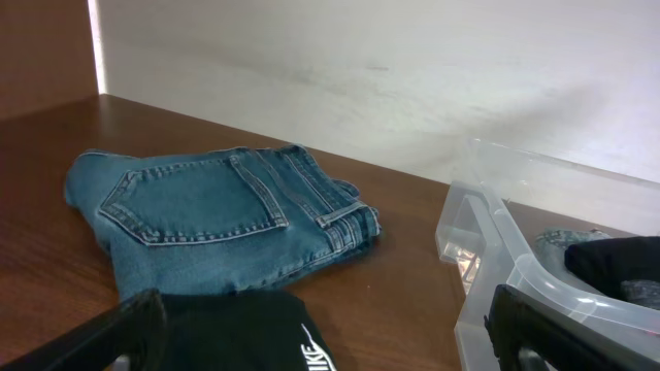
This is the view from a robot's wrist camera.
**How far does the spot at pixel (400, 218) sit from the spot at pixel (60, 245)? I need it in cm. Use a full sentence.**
The spot at pixel (400, 218) lies at a distance from the spot at pixel (60, 245) of about 39.6 cm.

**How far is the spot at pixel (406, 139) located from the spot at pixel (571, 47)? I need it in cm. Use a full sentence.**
The segment joining the spot at pixel (406, 139) and the spot at pixel (571, 47) has a length of 27.7 cm.

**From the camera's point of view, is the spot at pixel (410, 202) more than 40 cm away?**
Yes.

